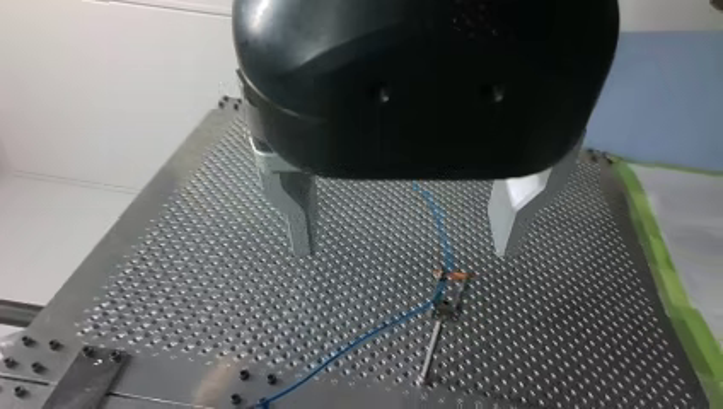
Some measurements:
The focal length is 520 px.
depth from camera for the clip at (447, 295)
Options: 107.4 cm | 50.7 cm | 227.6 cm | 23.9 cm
50.7 cm
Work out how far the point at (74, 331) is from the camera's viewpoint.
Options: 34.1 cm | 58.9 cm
58.9 cm
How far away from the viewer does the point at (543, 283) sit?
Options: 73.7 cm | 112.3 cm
73.7 cm
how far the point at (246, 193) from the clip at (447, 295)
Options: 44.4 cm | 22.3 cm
44.4 cm
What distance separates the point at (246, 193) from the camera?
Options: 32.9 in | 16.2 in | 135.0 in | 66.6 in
32.9 in
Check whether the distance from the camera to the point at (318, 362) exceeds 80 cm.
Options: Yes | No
No
